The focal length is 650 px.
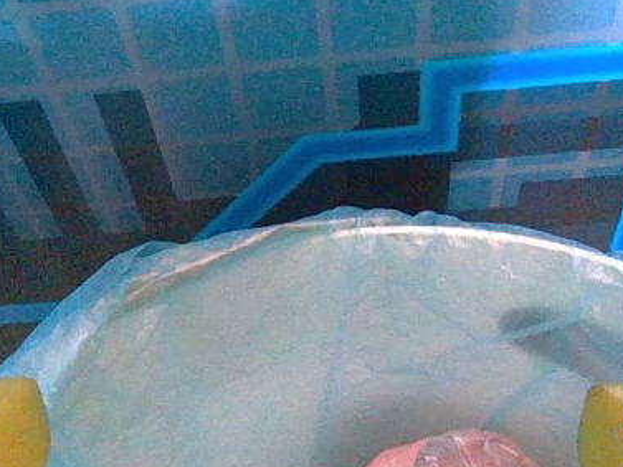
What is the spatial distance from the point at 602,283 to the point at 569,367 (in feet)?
0.14

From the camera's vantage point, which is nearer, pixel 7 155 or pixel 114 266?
pixel 114 266

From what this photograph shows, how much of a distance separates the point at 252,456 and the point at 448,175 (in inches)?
5.87

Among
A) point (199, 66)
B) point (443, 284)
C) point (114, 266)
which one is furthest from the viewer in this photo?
point (199, 66)

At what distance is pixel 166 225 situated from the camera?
1.043 ft

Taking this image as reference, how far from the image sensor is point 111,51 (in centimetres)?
24.3

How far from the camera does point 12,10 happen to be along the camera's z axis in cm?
22.8

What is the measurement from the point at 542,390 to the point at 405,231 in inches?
3.11

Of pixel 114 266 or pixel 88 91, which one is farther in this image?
pixel 88 91

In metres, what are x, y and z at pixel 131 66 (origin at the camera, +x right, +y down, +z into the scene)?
(-0.071, -0.066, 0.248)

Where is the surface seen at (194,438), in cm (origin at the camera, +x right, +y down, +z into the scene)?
(-3.8, 6.5, 21.1)

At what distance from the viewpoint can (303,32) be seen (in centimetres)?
23.9

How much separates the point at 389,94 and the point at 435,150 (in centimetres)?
3.9

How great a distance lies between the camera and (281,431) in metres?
0.24

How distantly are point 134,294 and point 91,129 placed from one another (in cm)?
12.7

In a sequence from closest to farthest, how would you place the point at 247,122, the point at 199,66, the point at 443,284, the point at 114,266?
the point at 114,266 → the point at 443,284 → the point at 199,66 → the point at 247,122

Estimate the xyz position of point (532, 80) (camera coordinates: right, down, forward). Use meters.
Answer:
(0.090, -0.063, 0.259)

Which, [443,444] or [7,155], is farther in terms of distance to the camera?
[7,155]

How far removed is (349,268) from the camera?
7.73 inches

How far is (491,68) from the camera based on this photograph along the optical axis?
0.835 ft

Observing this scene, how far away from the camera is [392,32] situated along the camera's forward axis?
0.790 feet

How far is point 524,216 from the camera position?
1.054 ft

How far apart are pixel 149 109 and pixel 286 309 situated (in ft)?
0.38
